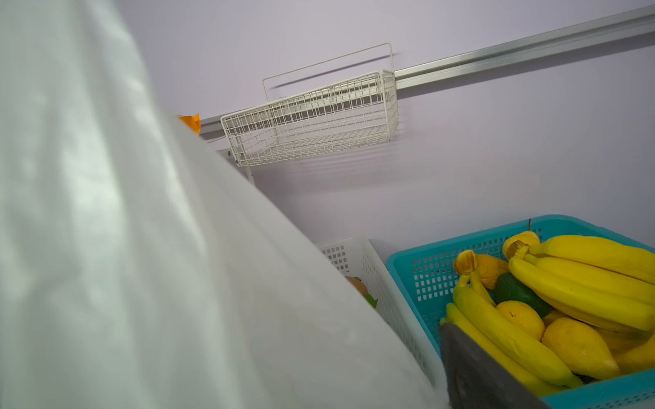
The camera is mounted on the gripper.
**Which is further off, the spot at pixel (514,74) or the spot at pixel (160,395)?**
The spot at pixel (514,74) is the more distant one.

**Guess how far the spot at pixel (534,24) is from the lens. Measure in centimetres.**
It's 35.2 cm away.

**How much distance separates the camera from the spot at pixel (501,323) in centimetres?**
Close to 30.3 cm.

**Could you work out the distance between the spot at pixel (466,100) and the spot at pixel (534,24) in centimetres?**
Around 12.2 cm.

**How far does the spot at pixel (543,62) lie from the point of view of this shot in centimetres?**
Maybe 36.7 cm.

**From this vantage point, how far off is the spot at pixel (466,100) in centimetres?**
Looks like 41.7 cm.

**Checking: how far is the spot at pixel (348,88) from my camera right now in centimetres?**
It's roughly 44.3 cm from the lens.

